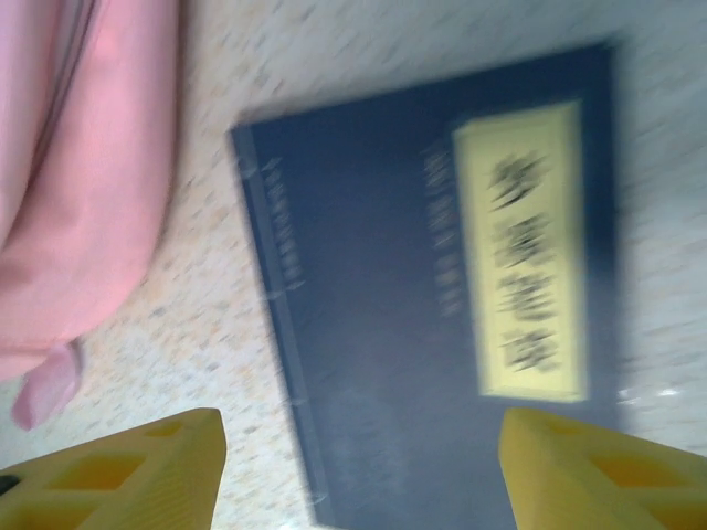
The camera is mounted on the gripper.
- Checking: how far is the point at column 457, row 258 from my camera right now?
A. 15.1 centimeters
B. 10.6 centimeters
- A.
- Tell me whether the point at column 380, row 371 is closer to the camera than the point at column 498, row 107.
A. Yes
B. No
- B.
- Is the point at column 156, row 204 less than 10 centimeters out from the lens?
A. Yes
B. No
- B.
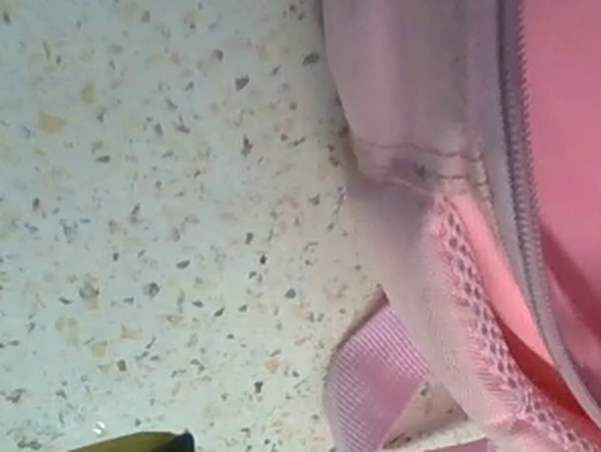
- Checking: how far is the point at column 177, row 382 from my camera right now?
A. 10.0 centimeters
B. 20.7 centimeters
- B.
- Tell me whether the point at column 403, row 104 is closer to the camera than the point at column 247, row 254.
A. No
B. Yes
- B.
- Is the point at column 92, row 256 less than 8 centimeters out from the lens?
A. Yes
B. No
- B.
